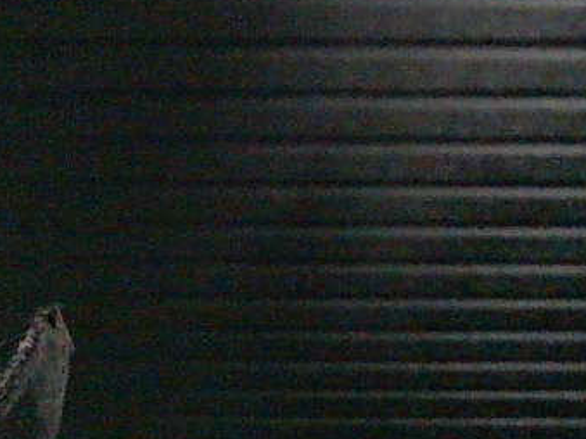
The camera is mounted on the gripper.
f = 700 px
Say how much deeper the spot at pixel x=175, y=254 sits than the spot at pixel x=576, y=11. 5.8 centimetres
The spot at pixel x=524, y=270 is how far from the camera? 34.8 centimetres
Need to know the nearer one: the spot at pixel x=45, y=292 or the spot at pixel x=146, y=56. the spot at pixel x=146, y=56
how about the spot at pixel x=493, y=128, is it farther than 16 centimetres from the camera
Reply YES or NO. YES
